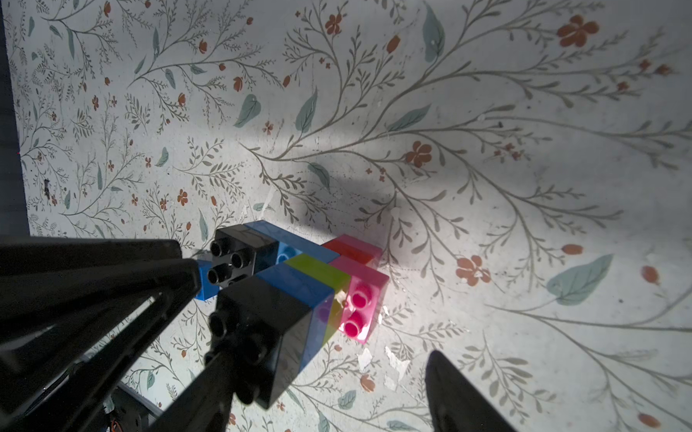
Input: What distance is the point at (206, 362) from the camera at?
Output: Depth: 92 mm.
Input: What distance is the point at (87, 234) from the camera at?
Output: Depth: 367 mm.
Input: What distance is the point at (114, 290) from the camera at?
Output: Depth: 80 mm.
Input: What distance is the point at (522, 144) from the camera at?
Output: Depth: 149 mm.
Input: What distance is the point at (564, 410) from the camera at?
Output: Depth: 154 mm.
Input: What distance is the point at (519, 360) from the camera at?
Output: Depth: 161 mm.
